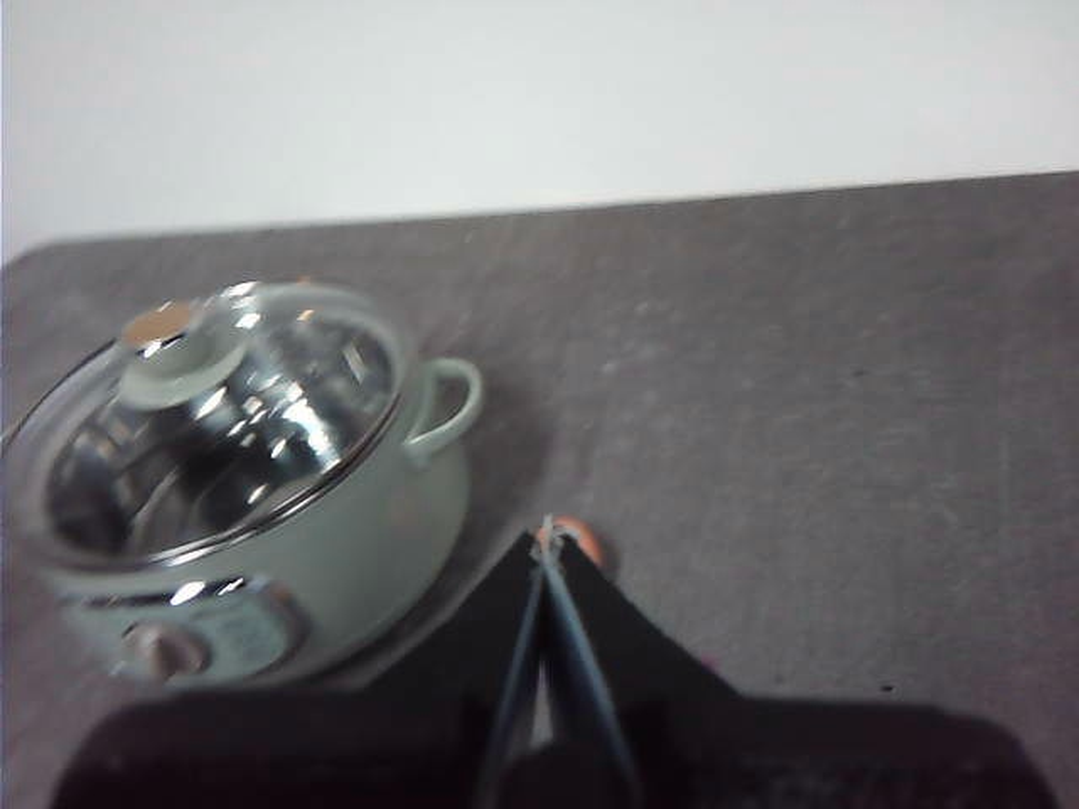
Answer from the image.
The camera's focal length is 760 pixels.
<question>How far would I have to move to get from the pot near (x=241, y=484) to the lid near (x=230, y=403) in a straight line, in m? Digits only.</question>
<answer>0.059</answer>
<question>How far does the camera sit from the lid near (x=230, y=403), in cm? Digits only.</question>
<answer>49.7</answer>
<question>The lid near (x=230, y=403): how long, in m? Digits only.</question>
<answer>0.213</answer>
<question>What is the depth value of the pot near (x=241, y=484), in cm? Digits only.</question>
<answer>51.9</answer>
